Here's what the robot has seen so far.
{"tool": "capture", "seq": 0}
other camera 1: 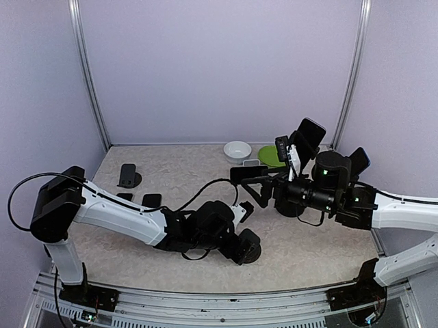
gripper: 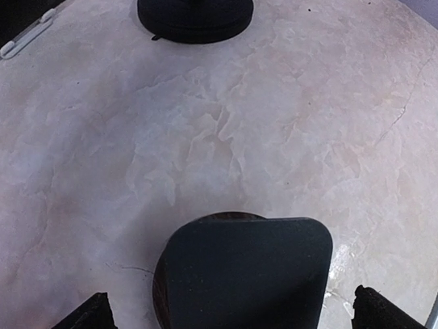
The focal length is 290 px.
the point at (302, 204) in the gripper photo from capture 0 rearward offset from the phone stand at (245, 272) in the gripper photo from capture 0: 3.0 inches
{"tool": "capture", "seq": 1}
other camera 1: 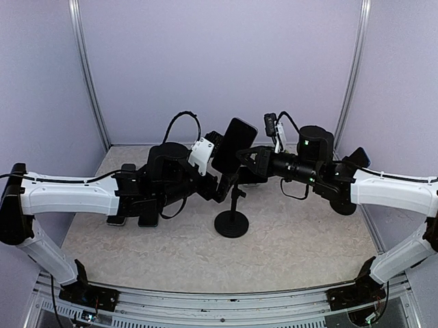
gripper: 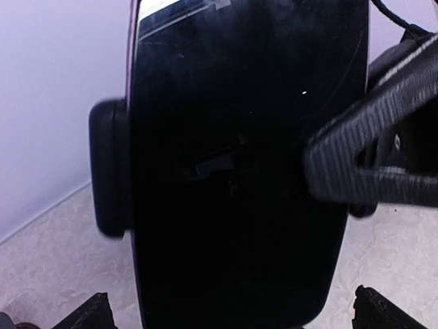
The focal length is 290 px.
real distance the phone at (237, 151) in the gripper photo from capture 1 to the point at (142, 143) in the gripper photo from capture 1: 0.9 inches
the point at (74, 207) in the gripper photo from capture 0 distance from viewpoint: 6.4 inches
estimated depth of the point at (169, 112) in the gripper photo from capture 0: 7.8 inches
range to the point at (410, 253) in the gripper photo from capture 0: 6.7 inches
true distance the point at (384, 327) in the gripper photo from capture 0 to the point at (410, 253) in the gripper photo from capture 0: 5.4 inches
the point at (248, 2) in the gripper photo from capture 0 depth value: 9.6 inches
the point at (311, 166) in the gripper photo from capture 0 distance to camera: 7.6 inches
